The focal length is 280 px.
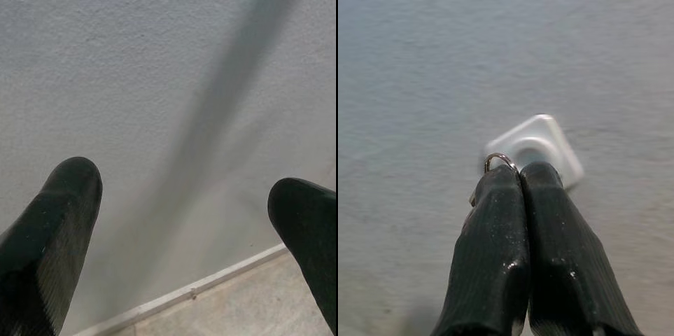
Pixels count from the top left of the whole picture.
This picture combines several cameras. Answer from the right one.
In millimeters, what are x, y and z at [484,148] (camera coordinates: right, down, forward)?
(-12, -11, 158)

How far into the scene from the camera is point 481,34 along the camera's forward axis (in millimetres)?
146

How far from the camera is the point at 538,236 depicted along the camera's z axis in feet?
0.209

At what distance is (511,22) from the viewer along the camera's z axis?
0.464 ft

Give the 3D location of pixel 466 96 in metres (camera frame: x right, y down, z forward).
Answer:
(-0.022, -0.039, 0.156)

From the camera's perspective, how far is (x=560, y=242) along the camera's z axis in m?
0.061

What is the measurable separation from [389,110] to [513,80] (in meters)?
0.079

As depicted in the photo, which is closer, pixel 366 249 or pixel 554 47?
pixel 554 47

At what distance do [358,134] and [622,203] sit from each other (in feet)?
0.533

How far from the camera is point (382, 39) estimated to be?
161mm

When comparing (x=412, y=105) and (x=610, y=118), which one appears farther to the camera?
(x=412, y=105)

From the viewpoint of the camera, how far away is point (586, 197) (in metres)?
0.149

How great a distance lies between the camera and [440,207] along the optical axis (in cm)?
17.4

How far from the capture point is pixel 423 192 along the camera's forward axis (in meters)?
0.176

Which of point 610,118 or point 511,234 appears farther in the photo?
point 610,118

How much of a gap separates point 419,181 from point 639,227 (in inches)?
5.01

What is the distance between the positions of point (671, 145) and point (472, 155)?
102mm
